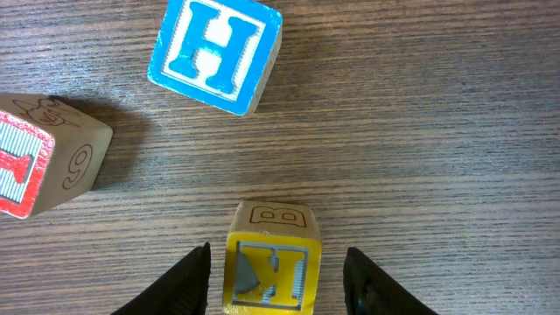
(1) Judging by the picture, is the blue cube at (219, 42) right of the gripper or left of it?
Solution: Left.
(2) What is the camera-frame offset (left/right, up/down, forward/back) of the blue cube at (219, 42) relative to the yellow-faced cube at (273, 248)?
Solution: Left by 1.5 centimetres / up by 6.1 centimetres / back by 0.8 centimetres.
